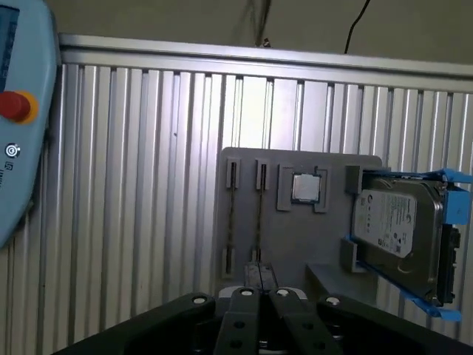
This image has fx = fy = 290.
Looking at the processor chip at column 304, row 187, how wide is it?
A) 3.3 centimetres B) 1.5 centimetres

A

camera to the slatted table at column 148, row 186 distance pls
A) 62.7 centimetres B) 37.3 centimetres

B

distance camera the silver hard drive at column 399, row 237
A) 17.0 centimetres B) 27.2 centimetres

B

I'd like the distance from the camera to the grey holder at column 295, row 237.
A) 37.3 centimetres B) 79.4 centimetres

A

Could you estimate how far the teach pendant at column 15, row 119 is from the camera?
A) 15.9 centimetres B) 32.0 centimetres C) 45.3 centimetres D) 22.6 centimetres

B

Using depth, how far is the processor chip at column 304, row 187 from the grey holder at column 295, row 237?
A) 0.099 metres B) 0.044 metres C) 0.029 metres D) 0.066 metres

D

